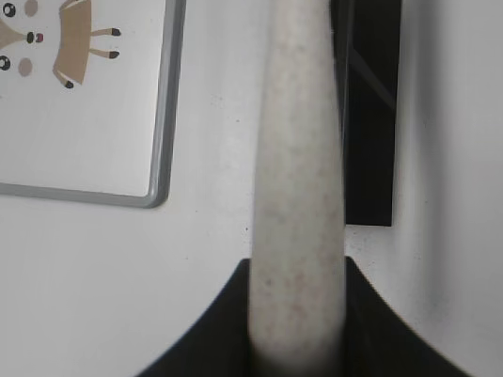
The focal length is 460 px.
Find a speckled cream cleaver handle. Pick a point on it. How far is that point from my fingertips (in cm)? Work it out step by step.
Where the fingertips would meet: at (298, 293), depth ≈ 12.1 cm
Speckled cream cleaver handle: at (297, 266), depth ≈ 8.3 cm
Ahead = object depth − fingertip depth = 8.3 − 12.1 = -3.8 cm
Right of the fingertips ≈ 0.0 cm
Down from the fingertips ≈ -1.3 cm
Distance = √(ahead² + right² + down²) = √((-3.8)² + 0.0² + (-1.3)²) = 4.0 cm
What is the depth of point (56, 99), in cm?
33.3
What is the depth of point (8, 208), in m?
0.342
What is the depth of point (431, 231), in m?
0.309
